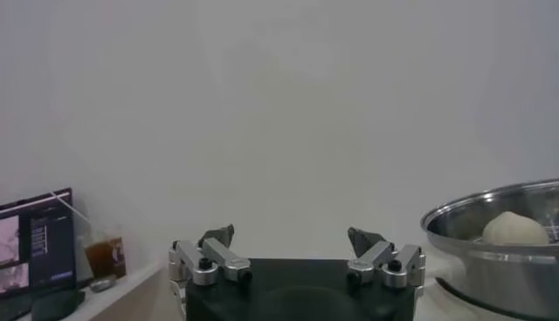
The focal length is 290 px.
How far off is point 432,49 from whoever took this picture?
66.6cm or so.

So how far away from us is point 472,51 in this picture?
The camera is 66.3cm from point 472,51.

What's the camera's distance to point 394,183?
Close to 67.9cm.

Guess how far point 348,215 is from the lens.
Point 348,215 sits about 68.9cm away.

What depth would a depth sensor at the camera report for point 527,147?
Somewhere near 66.0cm.

Need to know the nearer one: point 193,117 or point 518,210.
I'd say point 518,210.

